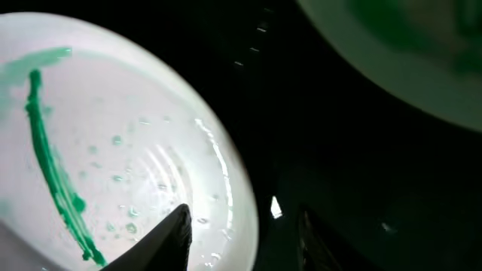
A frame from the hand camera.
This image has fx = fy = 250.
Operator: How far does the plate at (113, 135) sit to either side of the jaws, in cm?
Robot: 6.4 centimetres left.
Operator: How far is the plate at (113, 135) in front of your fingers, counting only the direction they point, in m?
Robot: 0.040 metres.
